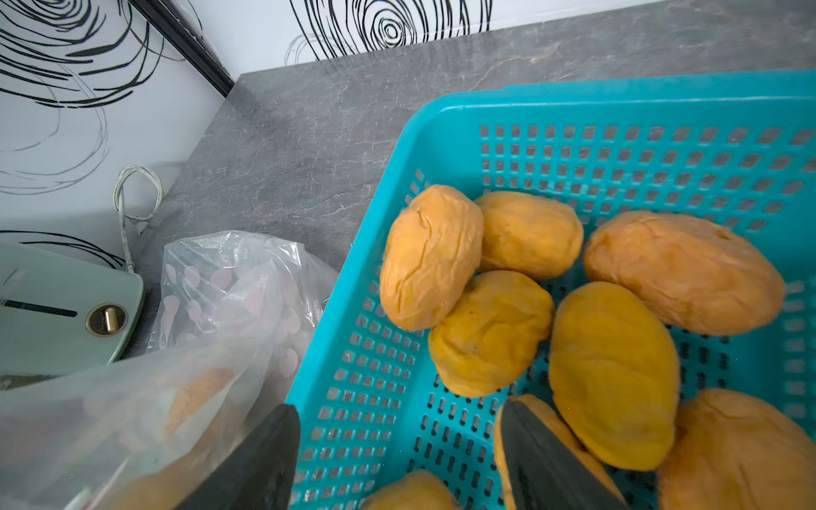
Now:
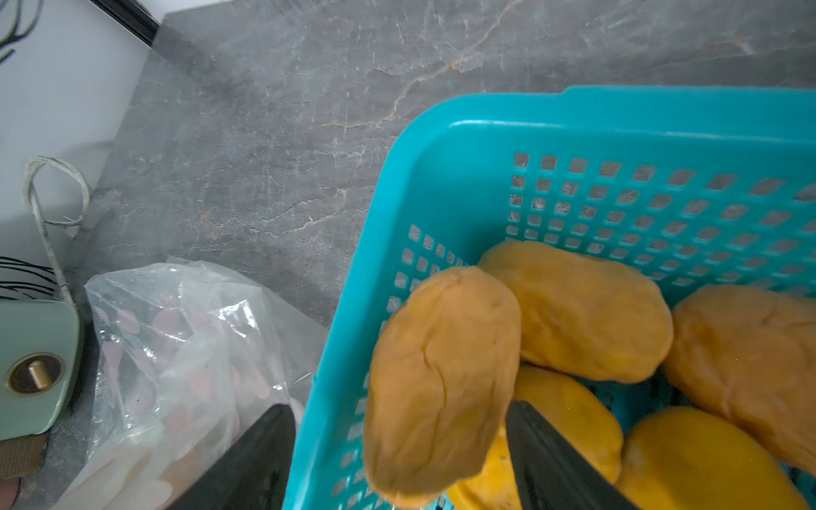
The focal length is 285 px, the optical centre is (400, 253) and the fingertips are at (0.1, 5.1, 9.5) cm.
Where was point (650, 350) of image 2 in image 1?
[563, 238]
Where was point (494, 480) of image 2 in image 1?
[466, 330]
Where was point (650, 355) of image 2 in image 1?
[564, 242]
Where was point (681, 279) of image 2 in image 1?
[599, 219]
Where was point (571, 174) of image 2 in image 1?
[514, 138]
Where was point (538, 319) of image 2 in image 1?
[497, 230]
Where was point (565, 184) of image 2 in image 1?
[511, 147]
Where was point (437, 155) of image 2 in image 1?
[433, 129]
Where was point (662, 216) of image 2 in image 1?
[577, 165]
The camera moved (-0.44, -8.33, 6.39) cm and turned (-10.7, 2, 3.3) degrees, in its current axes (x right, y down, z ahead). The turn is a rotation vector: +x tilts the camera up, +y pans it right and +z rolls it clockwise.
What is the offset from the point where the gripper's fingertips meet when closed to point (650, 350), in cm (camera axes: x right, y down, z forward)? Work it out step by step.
Same point in image 1: (563, 238)
Lens distortion: small
With the camera's turn undone = (563, 238) rotated by (10.7, -2, -3.3) degrees = (552, 175)
Parallax in y = 175 - 350 = -175 px
Pixels from centre = 175 - 253 = -78 px
Depth = (focal length * move down - pixels from centre * move ahead) / parallax = (285 * (-8.33) - (-78) * 6.39) / (-175) = (-2374.05 - (-498.42)) / (-175) = -1875.63 / (-175) = 10.7 cm
Right of the camera: about 9.4 cm
Down from the camera: about 3.4 cm
Offset = (right, down, depth) - fingertips = (9.4, 3.4, 10.7) - (0.1, 5.1, 9.5) = (9.3, -1.7, 1.2) cm
Between the fingers? no
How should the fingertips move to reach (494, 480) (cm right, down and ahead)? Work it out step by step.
Same point in image 1: (466, 330)
Lens distortion: small
With the camera's turn undone = (466, 330) rotated by (10.7, -2, -3.3) degrees = (456, 271)
Parallax in y = 271 - 480 = -209 px
Pixels from centre = 271 - 253 = 18 px
Depth = (focal length * move down - pixels from centre * move ahead) / parallax = (285 * (-8.33) - 18 * 6.39) / (-209) = (-2374.05 - 115.02) / (-209) = -2489.07 / (-209) = 11.9 cm
Right of the camera: about 3.9 cm
Down from the camera: about 8.8 cm
Offset = (right, down, depth) - fingertips = (3.9, 8.8, 11.9) - (0.1, 5.1, 9.5) = (3.8, 3.7, 2.4) cm
Between the fingers? no
